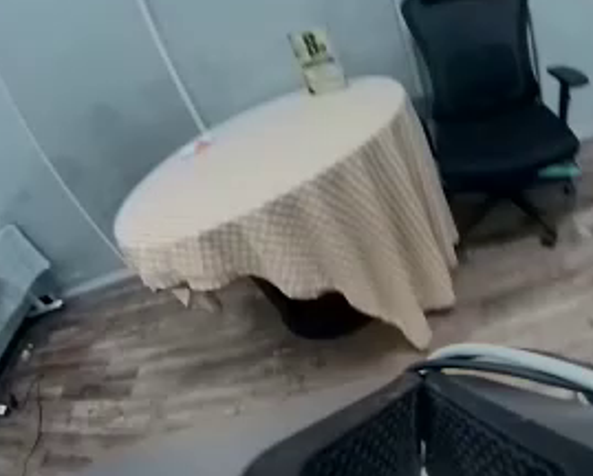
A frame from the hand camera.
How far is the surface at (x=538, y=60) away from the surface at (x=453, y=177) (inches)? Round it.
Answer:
Straight line: 37 inches.
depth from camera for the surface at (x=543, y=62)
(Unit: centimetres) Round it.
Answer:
Roughly 121 centimetres.
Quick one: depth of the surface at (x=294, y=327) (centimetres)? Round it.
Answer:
138 centimetres, roughly.
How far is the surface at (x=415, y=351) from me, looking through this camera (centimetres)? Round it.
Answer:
Maybe 113 centimetres.
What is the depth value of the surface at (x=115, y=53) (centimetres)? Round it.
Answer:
I'd say 157 centimetres.
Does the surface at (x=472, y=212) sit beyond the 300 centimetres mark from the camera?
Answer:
Nope.
